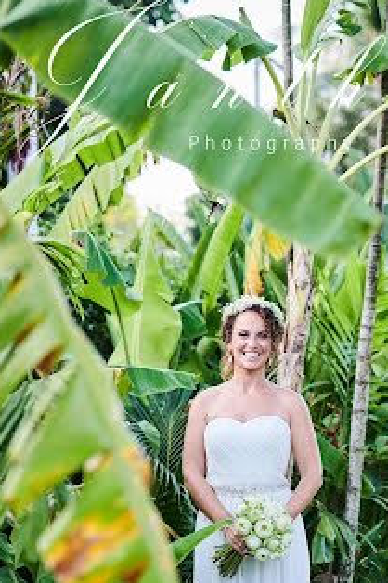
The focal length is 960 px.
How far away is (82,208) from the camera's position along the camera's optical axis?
4.96 meters

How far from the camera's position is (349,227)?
226cm

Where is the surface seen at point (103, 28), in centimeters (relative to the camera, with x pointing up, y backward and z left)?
(75, -282, 26)

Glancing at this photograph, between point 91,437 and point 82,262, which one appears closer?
point 91,437

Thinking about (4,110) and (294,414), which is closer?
(4,110)

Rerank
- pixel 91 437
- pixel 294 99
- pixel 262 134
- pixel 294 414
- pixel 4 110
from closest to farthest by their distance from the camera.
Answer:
1. pixel 91 437
2. pixel 262 134
3. pixel 4 110
4. pixel 294 414
5. pixel 294 99

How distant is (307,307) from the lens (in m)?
5.08

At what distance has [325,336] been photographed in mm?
5965

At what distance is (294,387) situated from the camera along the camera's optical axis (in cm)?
507

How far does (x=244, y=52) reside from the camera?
15.1ft

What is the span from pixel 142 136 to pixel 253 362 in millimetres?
1921

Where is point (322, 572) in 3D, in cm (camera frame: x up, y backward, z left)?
(-173, -579, -79)

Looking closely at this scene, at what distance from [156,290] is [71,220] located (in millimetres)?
600

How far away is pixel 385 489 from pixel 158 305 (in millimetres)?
1941

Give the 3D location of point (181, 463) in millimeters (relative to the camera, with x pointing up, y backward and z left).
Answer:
(-932, -5179, 71)

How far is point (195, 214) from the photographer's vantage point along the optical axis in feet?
29.7

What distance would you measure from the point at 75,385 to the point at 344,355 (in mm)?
4254

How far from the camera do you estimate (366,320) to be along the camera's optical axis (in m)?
5.38

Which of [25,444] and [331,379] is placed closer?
[25,444]

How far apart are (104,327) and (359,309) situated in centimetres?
203

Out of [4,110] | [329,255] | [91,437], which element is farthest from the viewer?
[4,110]

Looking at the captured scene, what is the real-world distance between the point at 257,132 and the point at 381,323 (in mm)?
3142

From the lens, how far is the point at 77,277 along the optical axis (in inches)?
159
